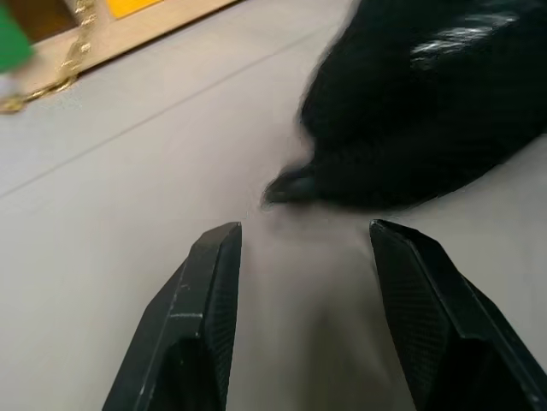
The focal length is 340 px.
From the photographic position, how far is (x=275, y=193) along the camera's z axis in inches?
4.61

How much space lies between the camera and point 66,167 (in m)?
0.175

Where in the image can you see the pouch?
(427, 111)

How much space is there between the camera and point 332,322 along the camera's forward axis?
0.307 feet

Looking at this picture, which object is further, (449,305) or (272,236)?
(272,236)

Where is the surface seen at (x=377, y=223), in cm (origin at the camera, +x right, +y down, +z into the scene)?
(3.0, 0.5, 9.6)

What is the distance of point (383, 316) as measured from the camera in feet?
0.301

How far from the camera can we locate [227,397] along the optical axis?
7.9 cm

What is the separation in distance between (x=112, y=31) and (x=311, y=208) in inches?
10.94

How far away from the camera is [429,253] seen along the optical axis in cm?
7.3

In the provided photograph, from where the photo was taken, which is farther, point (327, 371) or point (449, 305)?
point (327, 371)

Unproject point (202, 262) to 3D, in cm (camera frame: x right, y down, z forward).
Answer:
(-1.5, 1.2, 7.3)

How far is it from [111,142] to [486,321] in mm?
185

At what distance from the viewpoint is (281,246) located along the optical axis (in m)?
0.111

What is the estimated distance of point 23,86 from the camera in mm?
261

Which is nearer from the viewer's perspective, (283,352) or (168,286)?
(168,286)

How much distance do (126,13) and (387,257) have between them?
0.317 m
